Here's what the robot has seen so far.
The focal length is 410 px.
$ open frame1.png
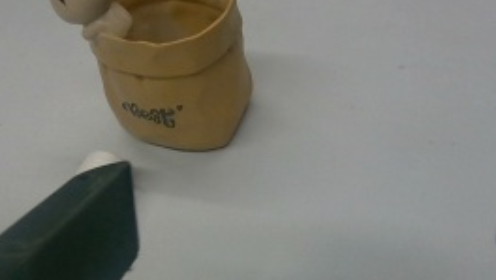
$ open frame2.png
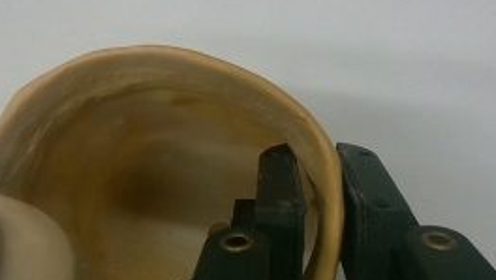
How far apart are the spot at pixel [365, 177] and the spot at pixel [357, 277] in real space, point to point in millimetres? Roughly 22 mm in a straight line.
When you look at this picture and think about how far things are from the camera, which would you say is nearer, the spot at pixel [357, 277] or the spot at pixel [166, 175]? Pretty sure it's the spot at pixel [357, 277].
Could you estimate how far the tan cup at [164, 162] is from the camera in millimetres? It's about 146 mm away.
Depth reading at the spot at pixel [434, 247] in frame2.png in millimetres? The depth is 68 mm.
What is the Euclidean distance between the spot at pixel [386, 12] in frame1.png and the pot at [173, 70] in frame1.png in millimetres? It comes to 197 mm.
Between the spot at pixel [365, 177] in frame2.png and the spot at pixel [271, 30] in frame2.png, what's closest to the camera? The nearer one is the spot at pixel [365, 177] in frame2.png.
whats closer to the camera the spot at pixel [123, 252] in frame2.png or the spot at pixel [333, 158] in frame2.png The nearer one is the spot at pixel [333, 158] in frame2.png.
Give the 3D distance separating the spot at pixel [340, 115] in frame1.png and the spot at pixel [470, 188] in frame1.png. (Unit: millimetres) Roughly 84 mm.
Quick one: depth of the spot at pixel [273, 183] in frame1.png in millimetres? The depth is 221 mm.
